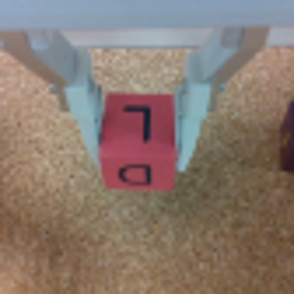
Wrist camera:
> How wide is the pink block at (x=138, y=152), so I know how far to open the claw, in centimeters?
Somewhere near 3.4 centimeters.
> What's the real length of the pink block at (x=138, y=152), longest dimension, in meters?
0.048 meters or so.
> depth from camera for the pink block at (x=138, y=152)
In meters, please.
That's 0.176 meters.
